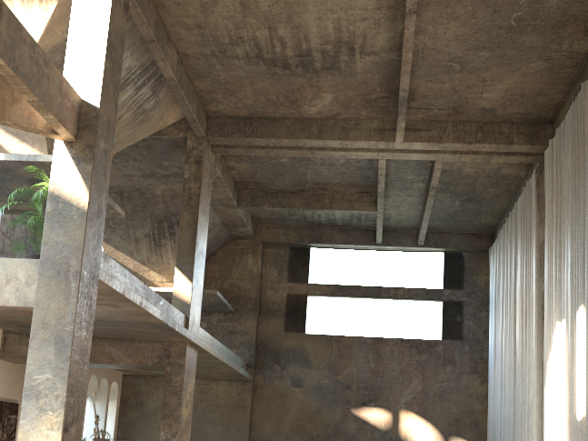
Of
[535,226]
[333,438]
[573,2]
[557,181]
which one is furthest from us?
[333,438]

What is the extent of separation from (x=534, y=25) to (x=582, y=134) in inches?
86.1

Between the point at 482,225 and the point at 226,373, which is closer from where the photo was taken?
the point at 226,373

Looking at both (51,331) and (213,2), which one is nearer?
(51,331)

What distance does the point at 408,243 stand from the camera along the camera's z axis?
27659 millimetres

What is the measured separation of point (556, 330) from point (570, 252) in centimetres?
176

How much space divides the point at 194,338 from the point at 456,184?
9327mm

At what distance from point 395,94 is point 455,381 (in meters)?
12.3

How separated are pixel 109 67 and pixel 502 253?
15174 millimetres

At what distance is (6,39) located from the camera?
952 centimetres

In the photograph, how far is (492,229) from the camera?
27.1 meters

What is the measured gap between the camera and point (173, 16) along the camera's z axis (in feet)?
50.6

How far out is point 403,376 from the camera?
1050 inches

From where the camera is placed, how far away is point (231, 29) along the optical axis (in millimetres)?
15702

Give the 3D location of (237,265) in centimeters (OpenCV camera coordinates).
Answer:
(-197, 158, 2801)

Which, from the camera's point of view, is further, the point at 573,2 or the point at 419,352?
the point at 419,352

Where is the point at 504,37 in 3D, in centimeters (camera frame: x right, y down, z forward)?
(395, -339, 1531)

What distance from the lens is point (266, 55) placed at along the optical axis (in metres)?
16.6

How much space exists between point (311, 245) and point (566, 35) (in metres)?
14.6

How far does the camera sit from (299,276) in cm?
2802

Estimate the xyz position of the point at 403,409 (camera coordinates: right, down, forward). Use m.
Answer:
(3.67, 6.35, 26.34)

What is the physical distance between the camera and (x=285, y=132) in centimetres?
1934

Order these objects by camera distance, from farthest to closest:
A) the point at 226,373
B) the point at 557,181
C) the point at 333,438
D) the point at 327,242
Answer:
1. the point at 327,242
2. the point at 333,438
3. the point at 226,373
4. the point at 557,181
